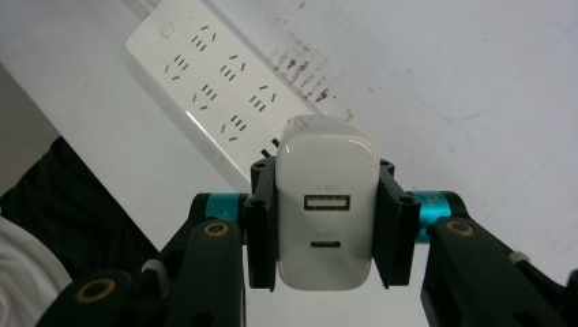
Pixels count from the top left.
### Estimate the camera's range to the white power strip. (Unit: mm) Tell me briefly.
About 281 millimetres from the camera.

